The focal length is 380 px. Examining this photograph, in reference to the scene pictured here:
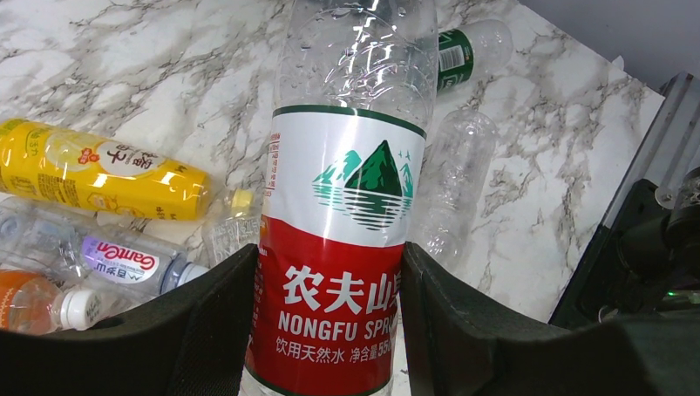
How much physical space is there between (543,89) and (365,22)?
1.521 feet

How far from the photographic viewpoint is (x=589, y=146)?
0.480 m

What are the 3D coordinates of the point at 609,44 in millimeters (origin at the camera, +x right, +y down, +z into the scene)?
(387, -228, 564)

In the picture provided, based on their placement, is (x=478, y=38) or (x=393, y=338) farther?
(x=478, y=38)

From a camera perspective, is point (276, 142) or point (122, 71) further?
point (122, 71)

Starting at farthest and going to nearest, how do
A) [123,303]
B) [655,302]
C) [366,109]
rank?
1. [655,302]
2. [123,303]
3. [366,109]

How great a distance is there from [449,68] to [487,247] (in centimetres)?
20.3

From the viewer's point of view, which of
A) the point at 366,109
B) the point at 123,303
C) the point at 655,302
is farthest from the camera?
the point at 655,302

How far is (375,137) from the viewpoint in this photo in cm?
11.6

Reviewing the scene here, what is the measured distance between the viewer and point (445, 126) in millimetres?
452

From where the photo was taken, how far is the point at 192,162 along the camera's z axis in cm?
39.5

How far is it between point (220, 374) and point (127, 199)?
0.283m

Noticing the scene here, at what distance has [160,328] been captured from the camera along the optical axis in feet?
0.224

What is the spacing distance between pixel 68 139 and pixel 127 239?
0.335 feet

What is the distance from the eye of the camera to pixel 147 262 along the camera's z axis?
299 millimetres

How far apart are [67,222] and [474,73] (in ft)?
1.465

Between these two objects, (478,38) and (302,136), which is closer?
(302,136)

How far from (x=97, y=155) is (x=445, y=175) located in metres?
0.345

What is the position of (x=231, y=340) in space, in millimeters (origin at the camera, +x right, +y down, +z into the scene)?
(-32, 39, 102)

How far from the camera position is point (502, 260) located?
1.328 feet

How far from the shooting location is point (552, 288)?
40.1 cm

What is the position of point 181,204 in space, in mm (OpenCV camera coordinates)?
(-149, 6, 333)

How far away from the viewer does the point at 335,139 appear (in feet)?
0.377
